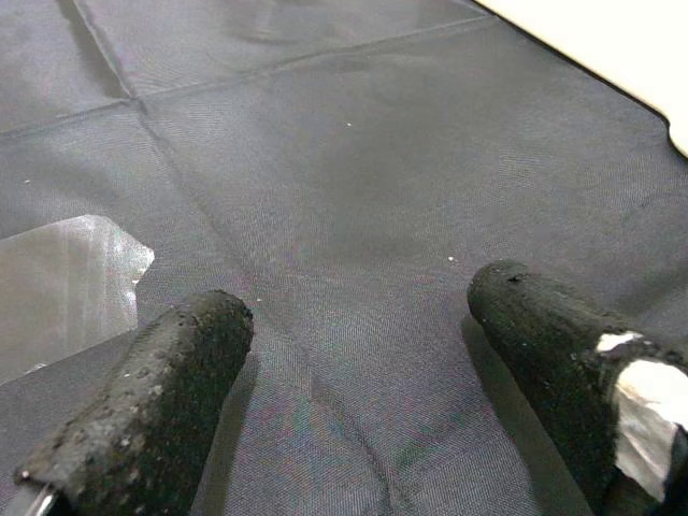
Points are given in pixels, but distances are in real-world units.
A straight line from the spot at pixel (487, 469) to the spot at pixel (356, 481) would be 2.9 centimeters long.
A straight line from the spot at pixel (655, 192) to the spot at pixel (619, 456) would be 12.8 centimeters long.
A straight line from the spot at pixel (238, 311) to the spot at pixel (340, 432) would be 3.7 centimeters long.
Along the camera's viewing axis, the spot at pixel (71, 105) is 18.8 centimeters out.
